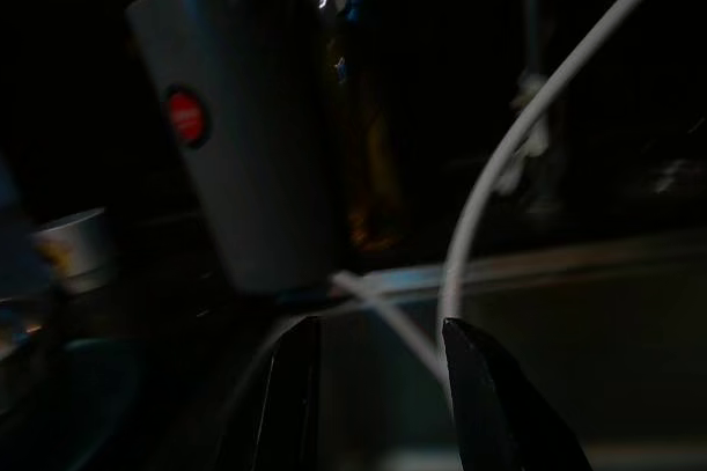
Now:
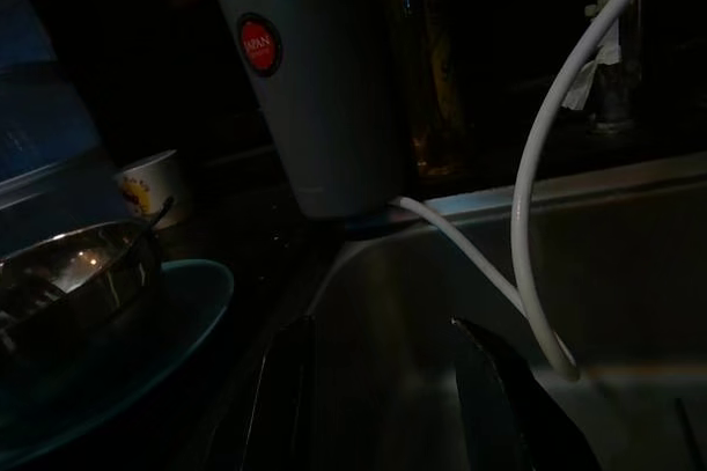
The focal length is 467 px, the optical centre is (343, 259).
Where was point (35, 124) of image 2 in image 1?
out of view
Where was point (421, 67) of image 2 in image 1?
[358, 144]
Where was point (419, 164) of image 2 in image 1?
[356, 238]
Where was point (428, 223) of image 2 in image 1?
[361, 301]
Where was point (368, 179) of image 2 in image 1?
[302, 254]
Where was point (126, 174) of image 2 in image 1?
[45, 233]
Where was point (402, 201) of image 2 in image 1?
[335, 278]
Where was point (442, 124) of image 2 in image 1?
[379, 199]
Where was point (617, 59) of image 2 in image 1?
[544, 148]
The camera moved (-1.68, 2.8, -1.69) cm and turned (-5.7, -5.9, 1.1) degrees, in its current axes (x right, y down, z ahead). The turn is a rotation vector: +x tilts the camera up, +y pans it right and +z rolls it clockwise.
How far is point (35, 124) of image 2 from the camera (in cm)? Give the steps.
Match in image 1: out of view, so can't triangulate
Estimated depth ~ 52.4 cm
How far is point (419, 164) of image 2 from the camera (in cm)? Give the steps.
Match in image 1: (356, 238)
Lens distortion: small
With the camera's turn undone = (356, 238) rotated by (5.7, 5.9, -1.1) degrees = (404, 190)
Parallax in y = 190 - 164 = 26 px
Pixels from centre = 190 - 259 = -69 px
Depth = (focal length * move down - pixels from centre * move ahead) / parallax = (467 * 2.8 - (-69) * (-1.69)) / 26 = (1307.6 - 116.61) / 26 = 1190.99 / 26 = 45.8 cm
